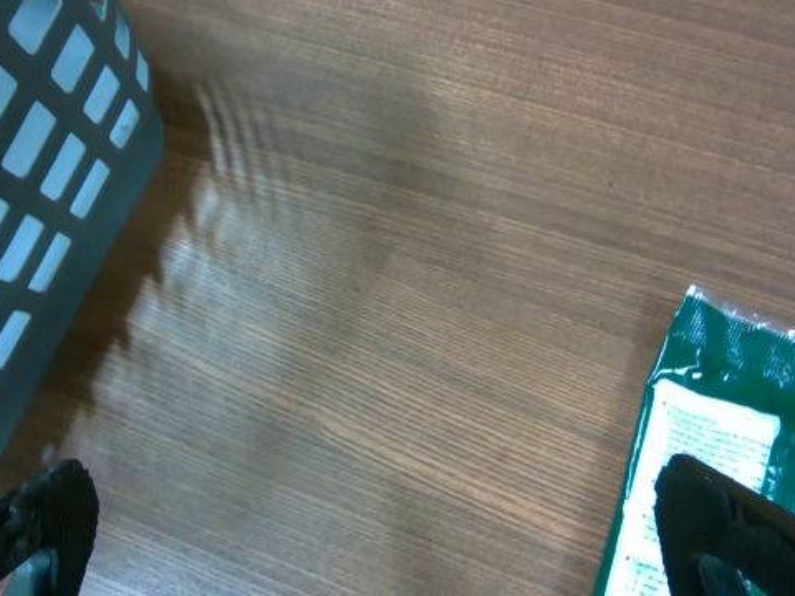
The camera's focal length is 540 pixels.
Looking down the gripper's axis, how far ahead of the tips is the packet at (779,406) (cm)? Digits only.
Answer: 11.9
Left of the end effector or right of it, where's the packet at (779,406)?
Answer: right
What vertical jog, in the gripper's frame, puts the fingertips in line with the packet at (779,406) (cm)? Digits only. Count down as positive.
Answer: 7.3
